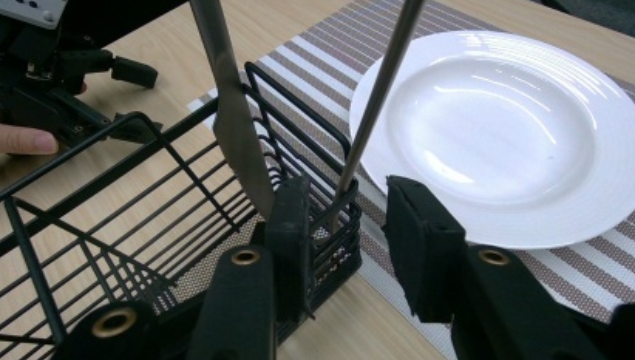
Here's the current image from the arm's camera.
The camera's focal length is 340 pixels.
Query: Next: the point at (433, 107) or the knife located at (232, 112), which is closer to the camera?
A) the point at (433, 107)
B) the knife located at (232, 112)
Result: B
Query: What depth does the camera see the point at (339, 198) at?
A) 4.4 inches
B) 7.4 inches
C) 21.3 inches
D) 12.6 inches
Result: A
Query: Where along the depth axis is the point at (334, 23), counting from the camera?
A) 7.3 inches
B) 15.4 inches
C) 1.7 inches
D) 3.5 inches
Result: B
Query: What's the camera depth reading for the point at (515, 36)?
A) 11.7 inches
B) 4.5 inches
C) 7.3 inches
D) 18.9 inches
Result: A
Query: Which is further into the scene, the point at (595, 266) or the point at (167, 56)?
A) the point at (595, 266)
B) the point at (167, 56)
Result: B
Query: Compute the depth of the point at (96, 213) in camera coordinates.
A) 22.2 inches
B) 11.2 inches
Result: B
